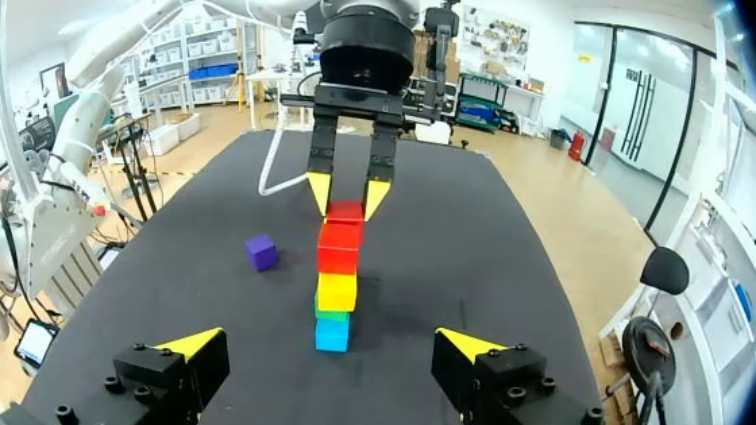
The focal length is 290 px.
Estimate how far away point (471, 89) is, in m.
3.35
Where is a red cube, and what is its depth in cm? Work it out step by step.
Pixel: (339, 242)
Edge pixels: (337, 273), (341, 224)
Size in pixels = √((341 - 337)² + (273 - 224)²) = 49 px
True size ≈ 3.9 cm
Distance = focal length × true size / size in pixels = 290 × 3.9 / 49 = 23.1 cm
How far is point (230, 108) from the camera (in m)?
3.72
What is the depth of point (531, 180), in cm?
224.0
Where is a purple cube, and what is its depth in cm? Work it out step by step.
Pixel: (261, 250)
Edge pixels: (255, 238), (269, 267)
Size in pixels = √((269 - 255)² + (267 - 238)²) = 32 px
True size ≈ 4.0 cm
Distance = focal length × true size / size in pixels = 290 × 4.0 / 32 = 36.2 cm
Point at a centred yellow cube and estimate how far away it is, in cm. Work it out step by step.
Pixel: (336, 289)
Edge pixels: (317, 291), (355, 294)
Size in pixels = √((355 - 317)² + (294 - 291)²) = 38 px
True size ≈ 3.0 cm
Distance = focal length × true size / size in pixels = 290 × 3.0 / 38 = 22.9 cm
